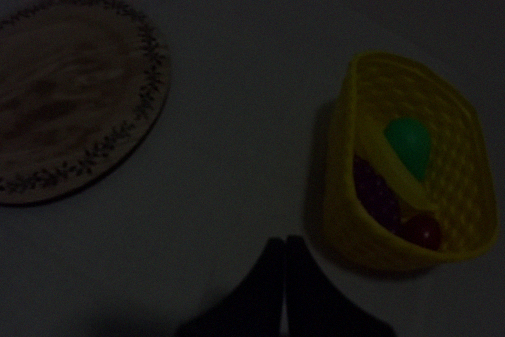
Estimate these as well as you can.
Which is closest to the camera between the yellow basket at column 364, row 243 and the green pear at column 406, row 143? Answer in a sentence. Between the green pear at column 406, row 143 and the yellow basket at column 364, row 243, the nearer to the camera turns out to be the yellow basket.
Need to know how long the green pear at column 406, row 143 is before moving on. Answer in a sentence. From one end to the other, the green pear at column 406, row 143 is roughly 66 millimeters.
